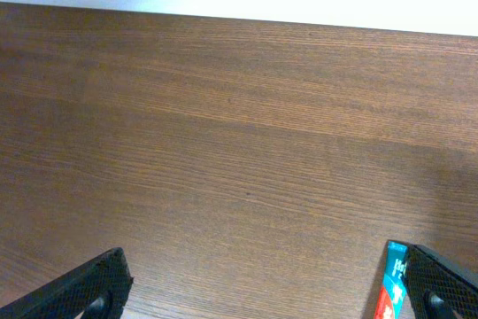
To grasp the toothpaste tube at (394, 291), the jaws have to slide right.
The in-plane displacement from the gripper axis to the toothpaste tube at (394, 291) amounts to 5.5 in right and 8.0 in down.
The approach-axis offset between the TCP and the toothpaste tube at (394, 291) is 6.0 in.
